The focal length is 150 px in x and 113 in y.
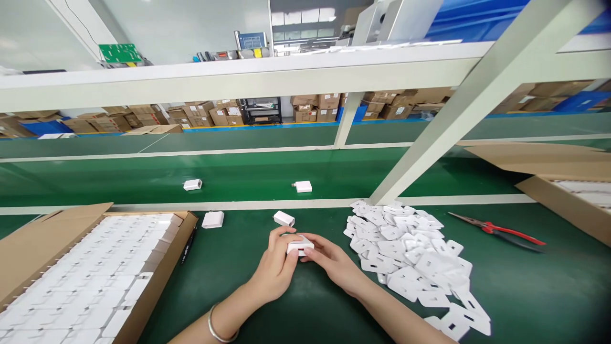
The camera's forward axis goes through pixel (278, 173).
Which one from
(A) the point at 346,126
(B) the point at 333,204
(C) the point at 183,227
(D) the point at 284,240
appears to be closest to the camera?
(D) the point at 284,240

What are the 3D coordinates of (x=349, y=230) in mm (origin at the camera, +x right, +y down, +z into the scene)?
(192, 206, 412)

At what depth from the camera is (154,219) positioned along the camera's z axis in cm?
42.4

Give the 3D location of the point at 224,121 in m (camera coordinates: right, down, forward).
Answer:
(-1.158, -1.436, 3.222)

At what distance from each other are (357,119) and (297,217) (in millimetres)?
3297

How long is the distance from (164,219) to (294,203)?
0.382 m

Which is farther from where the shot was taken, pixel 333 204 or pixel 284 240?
pixel 333 204

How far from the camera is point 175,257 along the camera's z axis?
1.208 feet

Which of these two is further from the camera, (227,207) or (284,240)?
(227,207)

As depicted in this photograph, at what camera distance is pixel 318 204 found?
1.613ft

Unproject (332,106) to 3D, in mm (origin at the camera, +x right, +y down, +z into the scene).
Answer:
(932, -1524, 2625)

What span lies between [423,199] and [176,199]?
0.884 m

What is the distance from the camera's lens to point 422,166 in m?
0.326

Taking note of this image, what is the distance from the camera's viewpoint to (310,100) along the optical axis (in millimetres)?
2789

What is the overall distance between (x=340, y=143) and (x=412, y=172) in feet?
1.550

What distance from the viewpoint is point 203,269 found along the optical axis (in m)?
0.363

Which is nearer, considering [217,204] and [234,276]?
[234,276]

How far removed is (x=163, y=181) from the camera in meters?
0.642

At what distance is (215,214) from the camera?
463mm

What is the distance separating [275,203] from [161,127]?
158.1 centimetres

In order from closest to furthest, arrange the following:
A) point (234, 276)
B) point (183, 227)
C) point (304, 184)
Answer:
point (234, 276), point (183, 227), point (304, 184)

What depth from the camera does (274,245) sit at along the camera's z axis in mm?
288

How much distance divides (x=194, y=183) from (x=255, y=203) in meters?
0.287
